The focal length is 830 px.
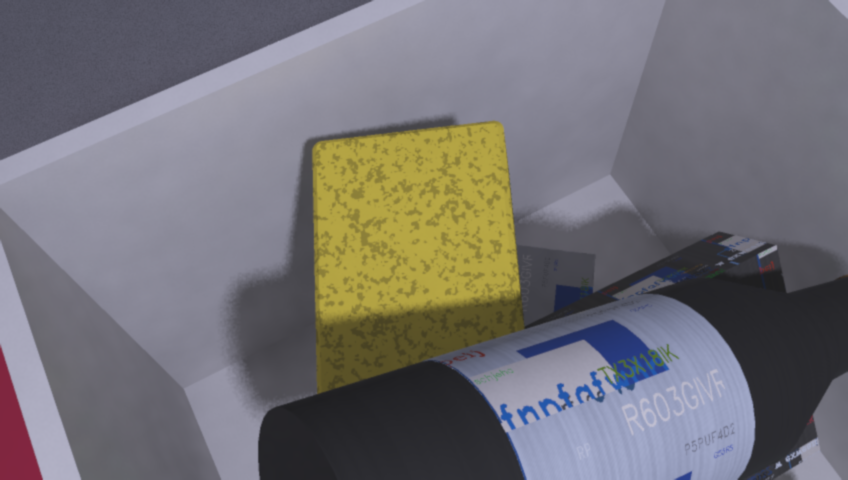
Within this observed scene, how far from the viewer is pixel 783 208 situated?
36.5 centimetres

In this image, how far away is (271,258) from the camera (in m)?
0.39

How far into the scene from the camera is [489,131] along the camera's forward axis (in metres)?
0.28

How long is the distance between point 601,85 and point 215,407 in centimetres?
26.7

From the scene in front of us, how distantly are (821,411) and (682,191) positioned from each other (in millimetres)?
130

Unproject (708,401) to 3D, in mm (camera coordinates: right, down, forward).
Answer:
(72, 41, 209)

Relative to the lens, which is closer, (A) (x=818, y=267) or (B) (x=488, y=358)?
(B) (x=488, y=358)

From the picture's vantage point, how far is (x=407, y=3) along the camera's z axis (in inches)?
11.56

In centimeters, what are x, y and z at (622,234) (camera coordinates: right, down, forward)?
(11.8, -0.3, 49.1)

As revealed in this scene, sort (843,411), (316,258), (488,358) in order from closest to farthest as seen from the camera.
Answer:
1. (488,358)
2. (316,258)
3. (843,411)

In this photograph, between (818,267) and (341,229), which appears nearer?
(341,229)

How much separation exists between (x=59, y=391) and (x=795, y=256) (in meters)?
0.31

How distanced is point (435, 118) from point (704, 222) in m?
0.17

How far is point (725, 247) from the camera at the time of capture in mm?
331

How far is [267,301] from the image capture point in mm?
422

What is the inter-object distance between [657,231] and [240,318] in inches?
9.62

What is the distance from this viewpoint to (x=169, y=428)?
368 millimetres

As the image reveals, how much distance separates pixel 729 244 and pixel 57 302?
10.03 inches

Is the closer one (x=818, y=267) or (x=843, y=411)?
(x=818, y=267)

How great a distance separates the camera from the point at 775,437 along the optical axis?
0.738 ft

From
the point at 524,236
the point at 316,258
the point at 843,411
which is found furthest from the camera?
the point at 524,236

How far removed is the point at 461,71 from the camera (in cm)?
34.1

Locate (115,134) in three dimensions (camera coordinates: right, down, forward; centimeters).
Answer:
(-10.2, -3.5, 27.3)
